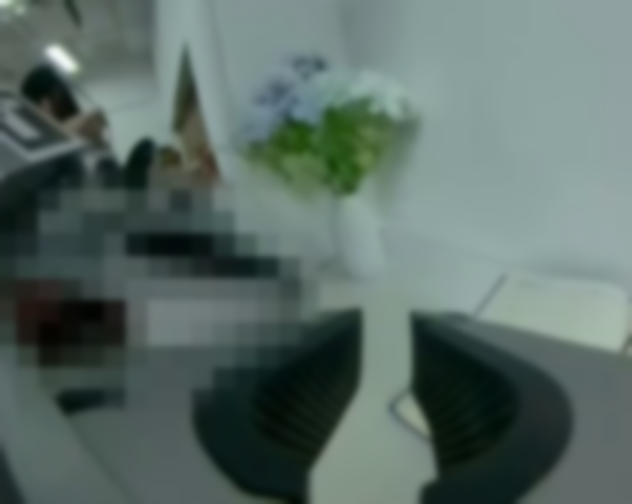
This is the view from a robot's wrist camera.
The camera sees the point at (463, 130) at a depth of 25.6 cm.
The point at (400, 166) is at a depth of 37.3 cm.
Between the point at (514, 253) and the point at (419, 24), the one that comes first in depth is the point at (419, 24).
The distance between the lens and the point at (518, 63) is 16.4 cm.
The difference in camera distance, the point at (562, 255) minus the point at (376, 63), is -8.6 cm.
